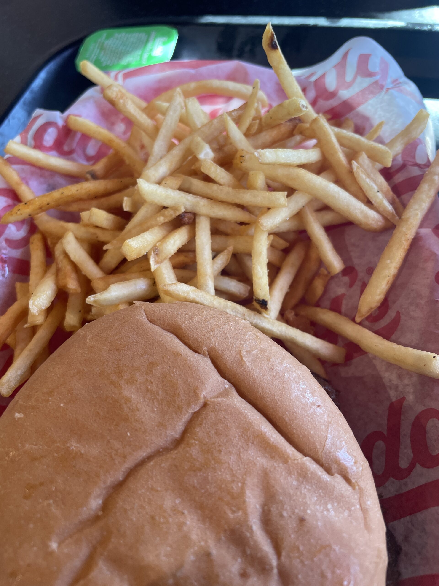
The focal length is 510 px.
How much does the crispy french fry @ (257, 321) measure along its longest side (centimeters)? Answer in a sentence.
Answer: The physical length of the crispy french fry @ (257, 321) comes to roughly 7.9 centimetres.
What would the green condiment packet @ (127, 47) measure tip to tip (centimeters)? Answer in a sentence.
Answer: In the real world, the longest dimension of the green condiment packet @ (127, 47) is about 6.6 centimetres.
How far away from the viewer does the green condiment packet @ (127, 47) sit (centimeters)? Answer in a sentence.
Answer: The green condiment packet @ (127, 47) lies at roughly 34.0 centimetres from the camera.
